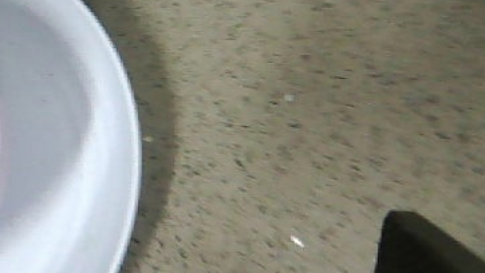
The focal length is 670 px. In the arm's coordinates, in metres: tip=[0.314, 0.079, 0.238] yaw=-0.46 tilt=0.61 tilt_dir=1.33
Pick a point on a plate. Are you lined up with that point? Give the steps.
Plate: pixel (55, 229)
Going straight down, the gripper lands at: (232, 244)
Gap right in the image ≈ -0.076 m
Gap up in the image ≈ 0.006 m
Image right, in the arm's axes = (cos(yaw), sin(yaw)) = (cos(-0.46), sin(-0.46)) = (0.896, -0.444)
Image up, in the arm's axes = (-sin(yaw), cos(yaw)) = (0.444, 0.896)
Move = gap right × image right + gap up × image up = -0.076 × (0.896, -0.444) + 0.006 × (0.444, 0.896) = (-0.065, 0.039) m
New position = tip + move = (0.314, 0.079) + (-0.065, 0.039) = (0.249, 0.118) m
Length of the move = √((-0.065)² + 0.039²) = 0.076 m
Lined up (within 0.02 m)? 0.076 ≥ 0.02, so no
